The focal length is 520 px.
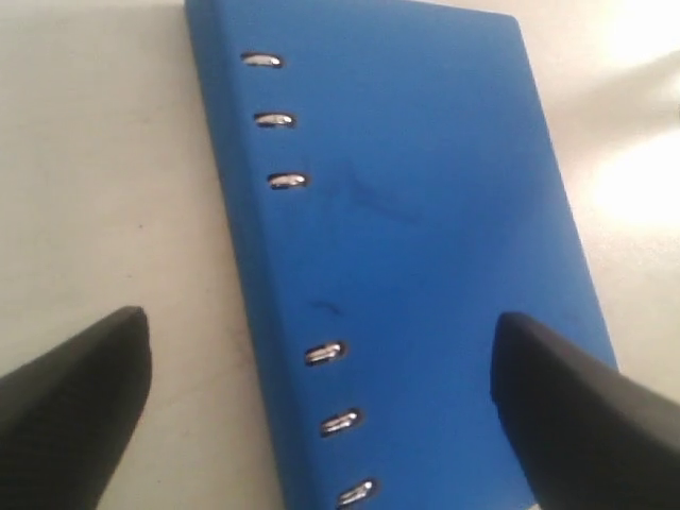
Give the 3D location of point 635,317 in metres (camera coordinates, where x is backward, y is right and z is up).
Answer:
(-0.246, 0.139, -0.040)

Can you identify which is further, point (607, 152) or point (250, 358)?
point (607, 152)

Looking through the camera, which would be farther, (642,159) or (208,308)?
(642,159)

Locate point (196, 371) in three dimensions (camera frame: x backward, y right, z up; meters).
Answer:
(-0.152, -0.041, -0.040)

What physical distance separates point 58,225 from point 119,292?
0.024 meters

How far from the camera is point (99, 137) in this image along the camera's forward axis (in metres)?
0.156

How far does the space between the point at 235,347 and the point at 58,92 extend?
0.091m

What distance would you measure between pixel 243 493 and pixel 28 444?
3.63 inches

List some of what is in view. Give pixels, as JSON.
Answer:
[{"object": "binder", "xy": [404, 190]}]

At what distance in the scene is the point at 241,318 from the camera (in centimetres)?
16.2

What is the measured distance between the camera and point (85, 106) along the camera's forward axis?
0.156m

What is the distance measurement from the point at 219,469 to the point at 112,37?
0.134 m

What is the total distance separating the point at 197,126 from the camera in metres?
0.171

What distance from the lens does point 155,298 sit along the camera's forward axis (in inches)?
5.98

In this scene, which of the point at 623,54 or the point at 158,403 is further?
the point at 623,54

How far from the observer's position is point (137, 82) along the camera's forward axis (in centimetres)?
16.6

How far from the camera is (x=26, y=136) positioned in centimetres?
14.7

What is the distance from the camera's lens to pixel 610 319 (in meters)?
0.237
